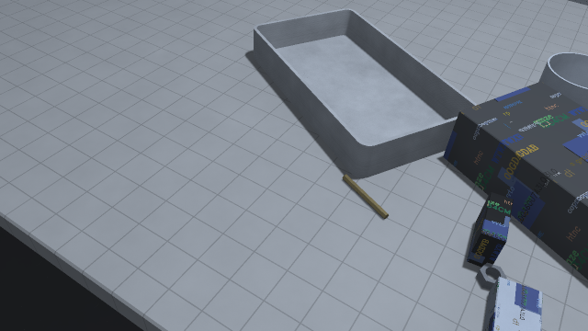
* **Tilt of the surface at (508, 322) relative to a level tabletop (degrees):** 0
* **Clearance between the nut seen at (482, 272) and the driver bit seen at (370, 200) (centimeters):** 9.1
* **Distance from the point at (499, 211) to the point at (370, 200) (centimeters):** 11.4
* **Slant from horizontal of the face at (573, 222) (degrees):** 90
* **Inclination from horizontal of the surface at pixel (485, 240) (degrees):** 90
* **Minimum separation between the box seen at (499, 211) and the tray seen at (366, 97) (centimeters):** 9.3
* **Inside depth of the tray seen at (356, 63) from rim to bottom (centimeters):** 4.0
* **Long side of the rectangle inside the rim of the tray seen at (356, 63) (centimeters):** 26.4
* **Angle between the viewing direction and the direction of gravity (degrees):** 47
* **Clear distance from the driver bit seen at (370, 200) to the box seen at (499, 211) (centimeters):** 7.7
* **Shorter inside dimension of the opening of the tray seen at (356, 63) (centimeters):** 15.0
